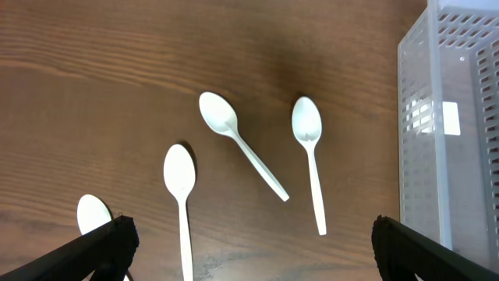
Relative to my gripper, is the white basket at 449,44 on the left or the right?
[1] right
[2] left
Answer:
[1]
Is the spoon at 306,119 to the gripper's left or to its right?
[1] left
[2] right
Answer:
[2]
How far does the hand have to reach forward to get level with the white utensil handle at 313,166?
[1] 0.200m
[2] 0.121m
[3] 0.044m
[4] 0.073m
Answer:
[1]
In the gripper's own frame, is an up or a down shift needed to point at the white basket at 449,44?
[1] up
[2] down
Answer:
[1]
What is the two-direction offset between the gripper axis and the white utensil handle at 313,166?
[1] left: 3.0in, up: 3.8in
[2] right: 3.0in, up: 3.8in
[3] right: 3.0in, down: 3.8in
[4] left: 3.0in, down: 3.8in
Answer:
[3]
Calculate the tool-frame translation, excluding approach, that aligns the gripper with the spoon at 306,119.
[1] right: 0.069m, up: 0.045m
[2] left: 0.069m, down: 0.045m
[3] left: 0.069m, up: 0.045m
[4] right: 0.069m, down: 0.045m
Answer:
[4]
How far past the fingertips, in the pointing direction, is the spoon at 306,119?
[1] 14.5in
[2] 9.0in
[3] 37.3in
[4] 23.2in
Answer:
[2]
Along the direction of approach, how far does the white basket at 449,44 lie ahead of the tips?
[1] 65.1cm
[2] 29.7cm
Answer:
[2]
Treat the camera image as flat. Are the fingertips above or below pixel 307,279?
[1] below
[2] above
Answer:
[2]
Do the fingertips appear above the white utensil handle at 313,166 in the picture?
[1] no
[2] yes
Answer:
[1]
